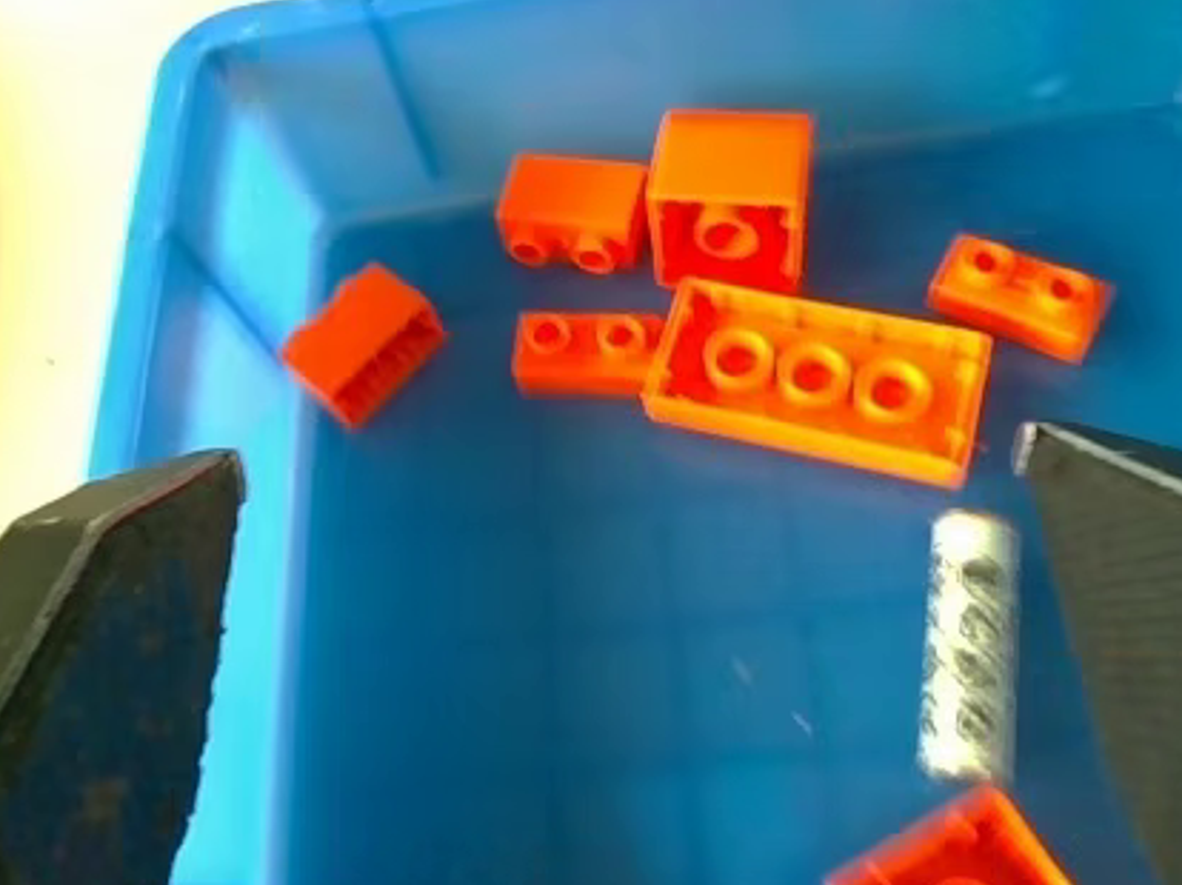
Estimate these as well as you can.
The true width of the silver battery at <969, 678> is 14 mm.
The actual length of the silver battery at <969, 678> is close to 45 mm.
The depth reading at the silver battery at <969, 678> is 187 mm.
